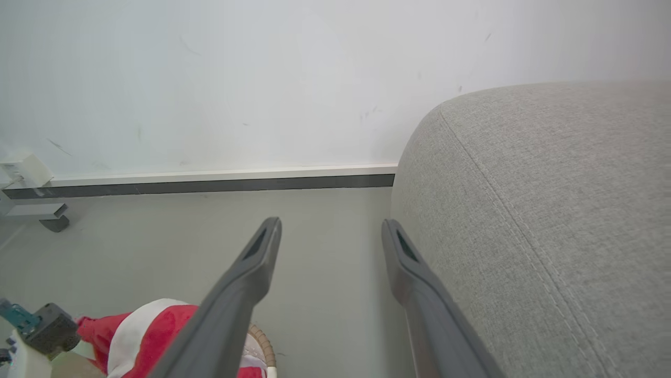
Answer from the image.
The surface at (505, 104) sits 10.0 in from the camera.
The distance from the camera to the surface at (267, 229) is 3.9 in.
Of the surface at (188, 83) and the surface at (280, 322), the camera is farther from the surface at (188, 83).
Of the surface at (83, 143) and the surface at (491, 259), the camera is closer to the surface at (491, 259).
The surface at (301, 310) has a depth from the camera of 18.5 in.
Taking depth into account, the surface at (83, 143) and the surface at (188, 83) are 15.0 in apart.
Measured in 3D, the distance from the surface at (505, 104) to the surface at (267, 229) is 10.9 in.
